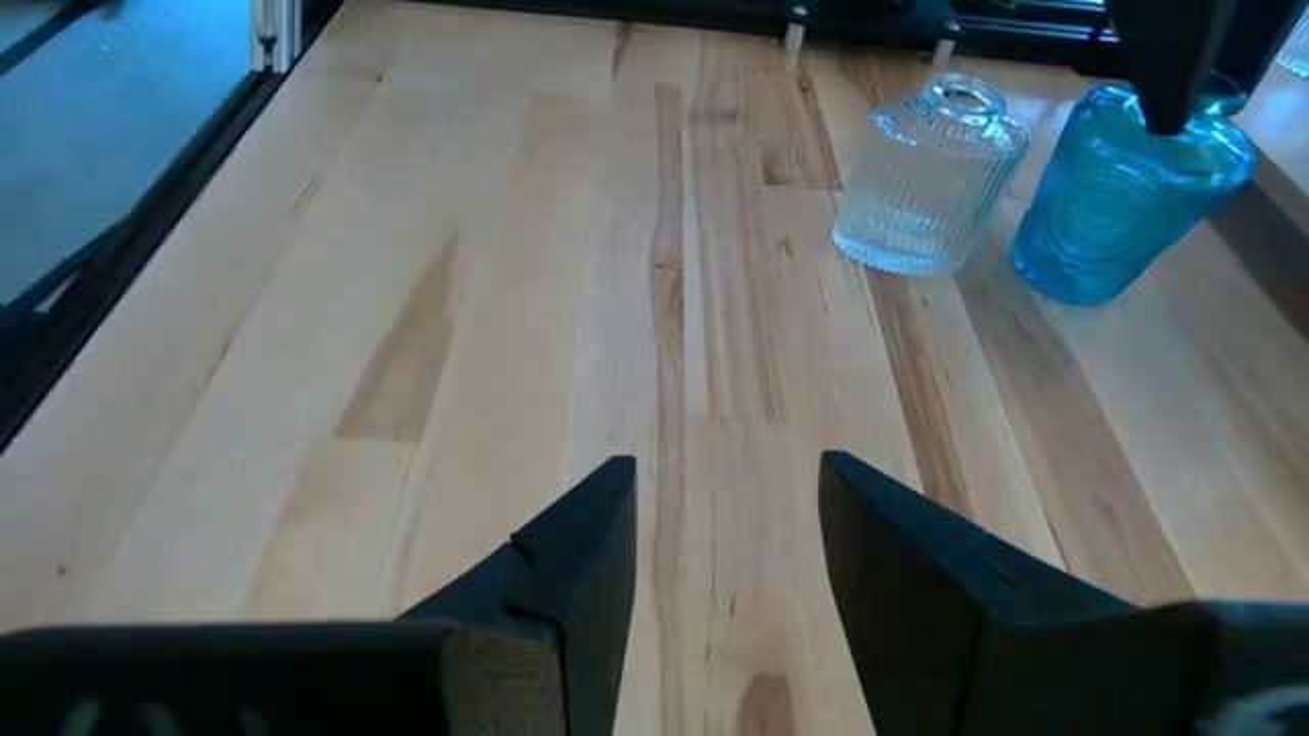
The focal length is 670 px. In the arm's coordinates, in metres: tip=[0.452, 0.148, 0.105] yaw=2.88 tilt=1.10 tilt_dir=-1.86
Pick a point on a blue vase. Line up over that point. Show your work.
Blue vase: at (1134, 185)
Going straight down, the gripper lands at: (677, 688)
Error right in the image ≈ 0.182 m
Error up in the image ≈ 0.177 m
Image right, in the arm's axes = (cos(yaw), sin(yaw)) = (cos(2.88), sin(2.88)) = (-0.966, 0.259)
Image up, in the arm's axes = (-sin(yaw), cos(yaw)) = (-0.259, -0.966)
Move = error right · image right + error up · image up = 0.182 · (-0.966, 0.259) + 0.177 · (-0.259, -0.966) = (-0.222, -0.124) m
New position = tip + move = (0.452, 0.148) + (-0.222, -0.124) = (0.230, 0.024) m
Length of the move = √((-0.222)² + (-0.124)²) = 0.254 m
Already lined up (within 0.02 m)? 0.254 ≥ 0.02, so no
